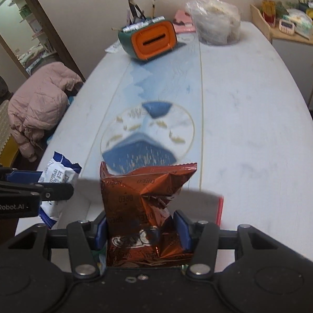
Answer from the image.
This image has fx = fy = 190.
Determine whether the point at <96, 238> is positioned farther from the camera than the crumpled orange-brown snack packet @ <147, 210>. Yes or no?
no

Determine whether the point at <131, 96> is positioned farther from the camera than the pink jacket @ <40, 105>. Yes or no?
no

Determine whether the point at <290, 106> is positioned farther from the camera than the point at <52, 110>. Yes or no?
no

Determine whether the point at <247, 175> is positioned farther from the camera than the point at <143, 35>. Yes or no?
no

